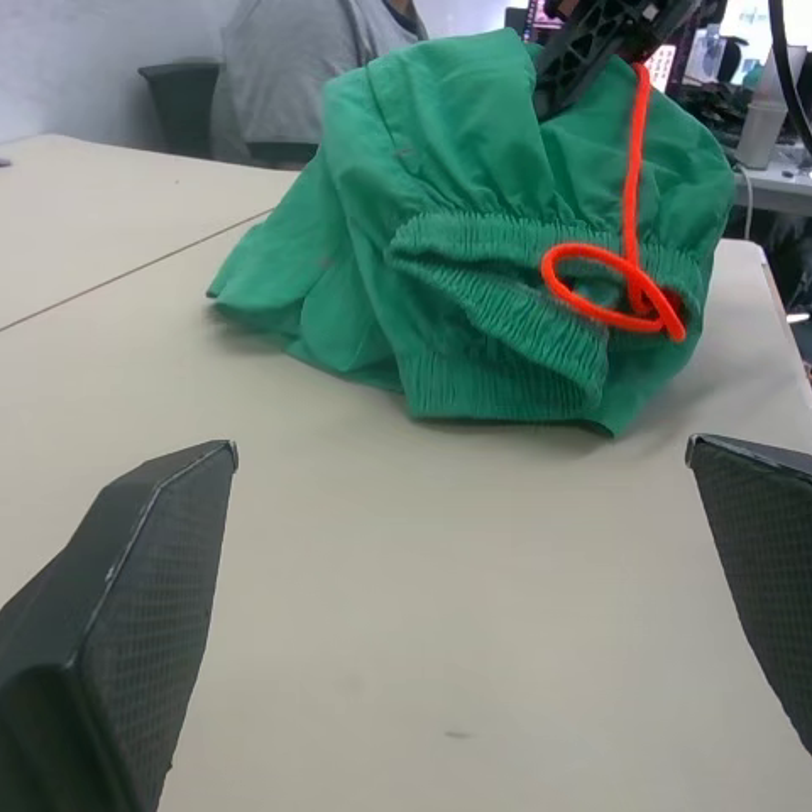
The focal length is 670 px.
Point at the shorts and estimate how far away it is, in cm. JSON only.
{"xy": [491, 256], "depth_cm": 28.0}
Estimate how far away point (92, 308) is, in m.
0.35
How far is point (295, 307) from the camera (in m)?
0.34
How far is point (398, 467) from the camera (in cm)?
24.8
